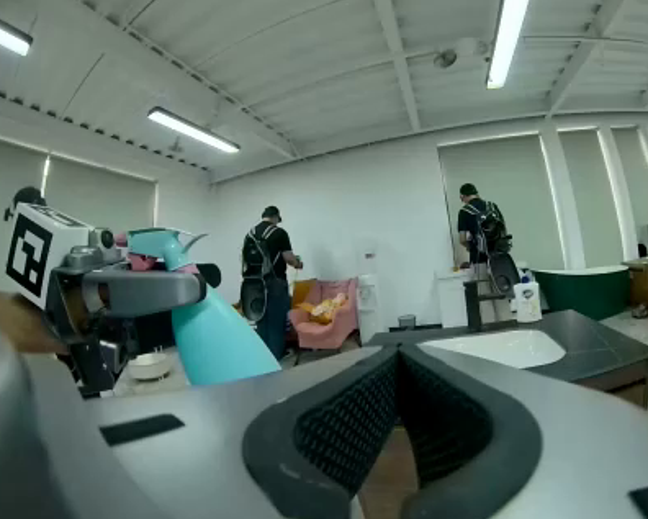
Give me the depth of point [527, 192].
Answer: 250.5 cm
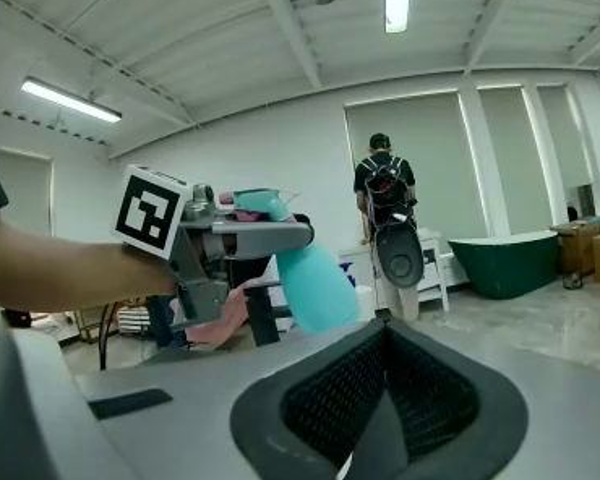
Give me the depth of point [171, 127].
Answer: 345.7 cm
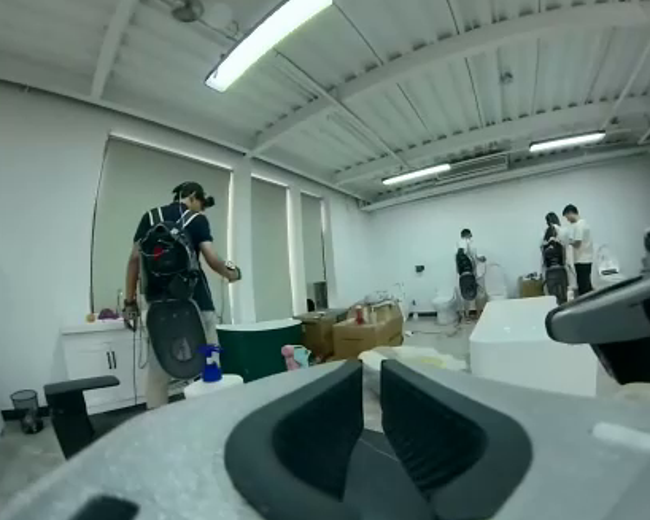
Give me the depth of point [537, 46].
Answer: 118.5 cm
